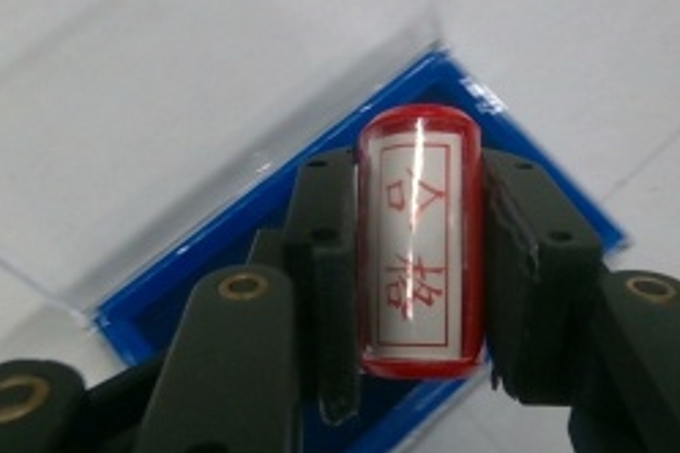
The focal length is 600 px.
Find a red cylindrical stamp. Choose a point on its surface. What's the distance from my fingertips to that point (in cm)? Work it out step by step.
Where the fingertips would meet: pixel (400, 231), depth ~ 10.8 cm
Red cylindrical stamp: pixel (419, 154), depth ~ 10.3 cm
Ahead = object depth - fingertip depth = 10.3 - 10.8 = -0.5 cm
Right of the fingertips ~ 0.3 cm
Down from the fingertips ~ -1.3 cm
Total distance = sqrt(ahead**2 + right**2 + down**2) = sqrt((-0.5)**2 + 0.3**2 + (-1.3)**2) = 1.4 cm
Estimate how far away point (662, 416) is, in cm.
6.1
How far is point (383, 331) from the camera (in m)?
0.10
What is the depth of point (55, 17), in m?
0.20
